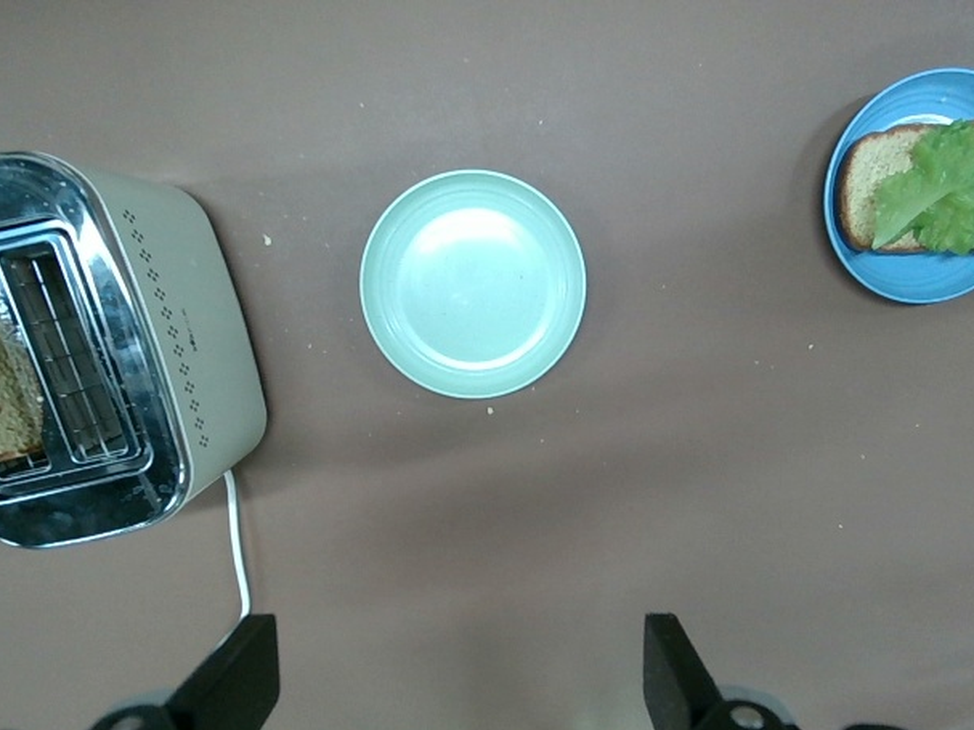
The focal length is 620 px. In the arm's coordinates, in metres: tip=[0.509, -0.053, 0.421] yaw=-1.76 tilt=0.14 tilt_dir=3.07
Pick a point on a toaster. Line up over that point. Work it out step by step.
Toaster: at (106, 279)
Going straight down, the gripper lands at: (483, 354)
Gap right in the image ≈ -0.230 m
Gap up in the image ≈ 0.083 m
Image right, in the arm's axes = (cos(yaw), sin(yaw)) = (cos(-1.76), sin(-1.76)) = (-0.188, -0.982)
Image up, in the arm's axes = (-sin(yaw), cos(yaw)) = (0.982, -0.188)
Move = gap right * image right + gap up * image up = -0.230 * (-0.188, -0.982) + 0.083 * (0.982, -0.188) = (0.125, 0.210) m
New position = tip + move = (0.509, -0.053) + (0.125, 0.210) = (0.634, 0.157) m
Length of the move = sqrt(0.125^2 + 0.210^2) = 0.244 m
Lined up to begin with (within 0.02 m)? 0.244 >= 0.02, so no
